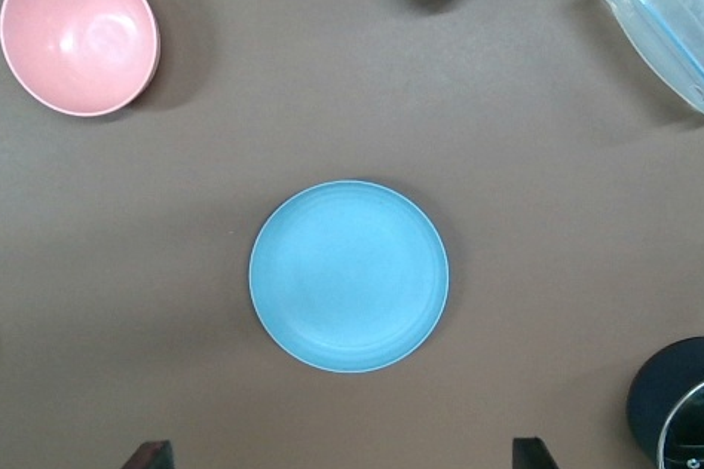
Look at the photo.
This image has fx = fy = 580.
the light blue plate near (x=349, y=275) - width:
201mm.
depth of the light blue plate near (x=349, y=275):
589mm.
